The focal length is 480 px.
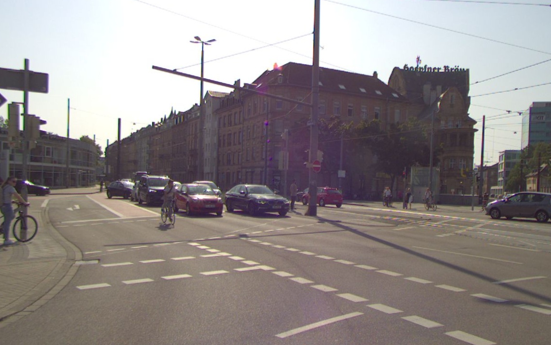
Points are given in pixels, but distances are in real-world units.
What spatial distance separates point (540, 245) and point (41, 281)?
13175 millimetres

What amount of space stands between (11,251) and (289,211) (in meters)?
16.7

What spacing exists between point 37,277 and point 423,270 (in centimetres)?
672

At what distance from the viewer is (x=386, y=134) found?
66.3m

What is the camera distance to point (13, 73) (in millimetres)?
12315

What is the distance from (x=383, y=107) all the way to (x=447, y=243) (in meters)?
65.7

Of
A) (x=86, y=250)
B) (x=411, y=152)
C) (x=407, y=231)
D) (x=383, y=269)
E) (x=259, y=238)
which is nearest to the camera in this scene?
(x=383, y=269)

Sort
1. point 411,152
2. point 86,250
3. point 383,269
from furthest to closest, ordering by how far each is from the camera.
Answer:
point 411,152
point 86,250
point 383,269

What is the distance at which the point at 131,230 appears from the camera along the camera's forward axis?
1558 cm

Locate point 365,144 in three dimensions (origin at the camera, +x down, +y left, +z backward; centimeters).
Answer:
(-426, -1412, -7530)

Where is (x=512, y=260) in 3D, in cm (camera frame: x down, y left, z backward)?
(184, -515, -1035)

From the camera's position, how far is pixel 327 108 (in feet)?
236

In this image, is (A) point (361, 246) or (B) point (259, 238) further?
(B) point (259, 238)

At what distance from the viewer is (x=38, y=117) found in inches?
491

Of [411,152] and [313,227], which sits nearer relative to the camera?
[313,227]

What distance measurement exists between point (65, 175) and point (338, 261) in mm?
65761

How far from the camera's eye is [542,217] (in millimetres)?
26337

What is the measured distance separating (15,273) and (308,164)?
17357 mm

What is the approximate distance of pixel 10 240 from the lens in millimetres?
11440

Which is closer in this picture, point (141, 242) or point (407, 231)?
point (141, 242)

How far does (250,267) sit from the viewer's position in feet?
29.3

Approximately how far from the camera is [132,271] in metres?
8.39

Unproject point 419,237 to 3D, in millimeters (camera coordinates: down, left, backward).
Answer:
(1897, -4314, -14299)
